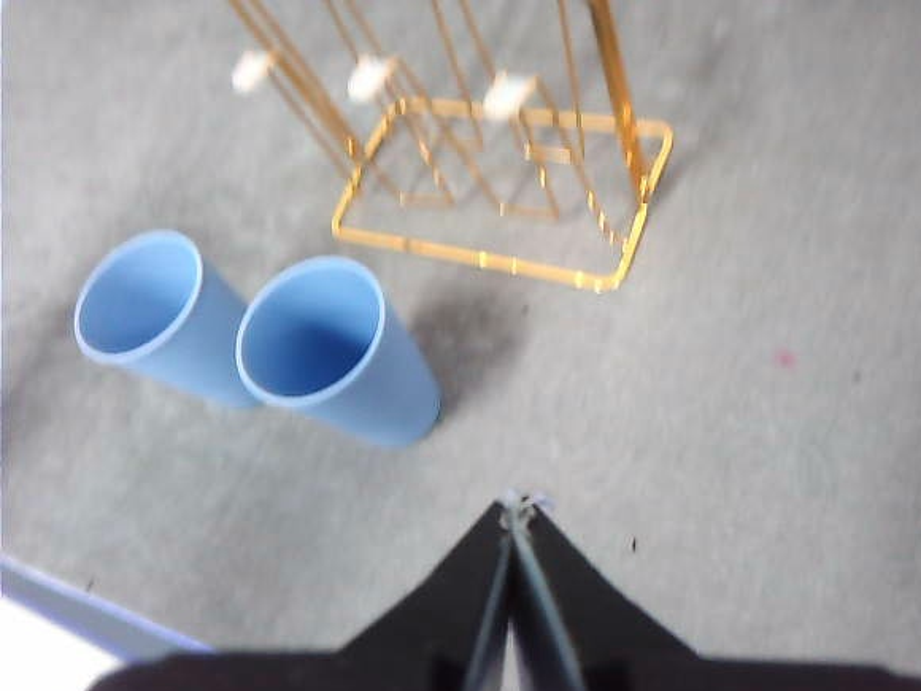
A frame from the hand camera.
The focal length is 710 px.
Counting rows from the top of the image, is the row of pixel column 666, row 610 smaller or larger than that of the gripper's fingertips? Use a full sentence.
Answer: The row number is larger for pixel column 666, row 610.
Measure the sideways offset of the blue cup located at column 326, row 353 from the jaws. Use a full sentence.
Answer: The lateral move that lines the hand up with the blue cup located at column 326, row 353 is 11.5 cm to the left.
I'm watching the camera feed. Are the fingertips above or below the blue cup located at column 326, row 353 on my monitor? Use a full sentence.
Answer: The fingertips appear below the blue cup located at column 326, row 353 in the image.
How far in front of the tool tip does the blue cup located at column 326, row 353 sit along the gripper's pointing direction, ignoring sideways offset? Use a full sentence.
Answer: The approach depth from the fingertips to the blue cup located at column 326, row 353 is about 28.8 cm.
